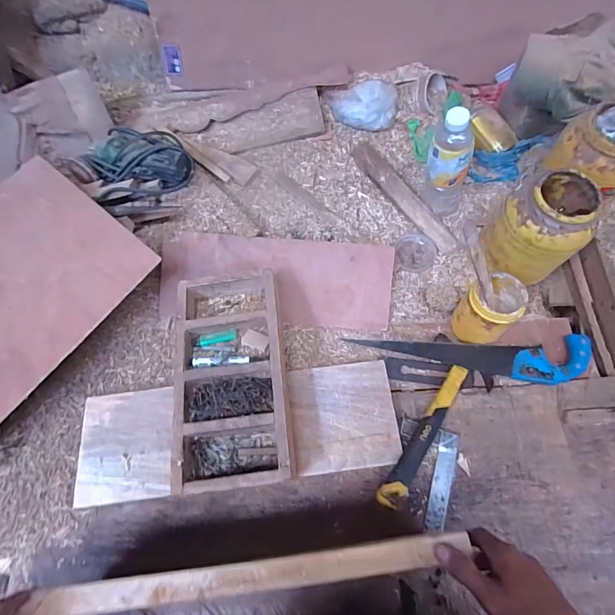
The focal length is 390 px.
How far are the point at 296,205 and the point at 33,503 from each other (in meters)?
0.737

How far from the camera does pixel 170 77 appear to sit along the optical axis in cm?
90.5

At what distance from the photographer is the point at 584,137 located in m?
0.680

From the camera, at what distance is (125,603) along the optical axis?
450mm

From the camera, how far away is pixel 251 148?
0.898 meters

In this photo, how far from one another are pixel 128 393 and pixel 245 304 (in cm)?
27.4

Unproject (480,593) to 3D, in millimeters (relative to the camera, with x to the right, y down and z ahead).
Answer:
(179, 295, 404)

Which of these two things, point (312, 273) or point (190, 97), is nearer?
point (312, 273)

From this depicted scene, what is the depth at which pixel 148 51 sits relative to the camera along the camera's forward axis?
0.907 metres

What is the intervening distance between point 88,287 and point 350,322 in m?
0.487

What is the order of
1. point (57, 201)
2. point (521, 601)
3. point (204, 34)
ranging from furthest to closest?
point (204, 34) > point (57, 201) > point (521, 601)

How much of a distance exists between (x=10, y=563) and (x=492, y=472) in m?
0.819

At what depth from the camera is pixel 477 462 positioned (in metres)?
0.672

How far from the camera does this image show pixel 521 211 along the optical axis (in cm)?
66.9

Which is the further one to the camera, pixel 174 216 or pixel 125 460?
pixel 174 216

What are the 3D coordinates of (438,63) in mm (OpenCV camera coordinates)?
(305, -565, 909)

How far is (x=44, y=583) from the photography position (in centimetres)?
63.2

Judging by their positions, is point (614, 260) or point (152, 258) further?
point (614, 260)

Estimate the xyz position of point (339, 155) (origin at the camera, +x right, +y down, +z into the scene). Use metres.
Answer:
(0.073, -0.348, 0.898)

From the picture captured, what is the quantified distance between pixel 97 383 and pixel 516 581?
0.722m

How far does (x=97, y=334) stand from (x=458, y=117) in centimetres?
78.4

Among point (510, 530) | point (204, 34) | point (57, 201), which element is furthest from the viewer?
point (204, 34)

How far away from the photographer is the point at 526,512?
0.640 metres
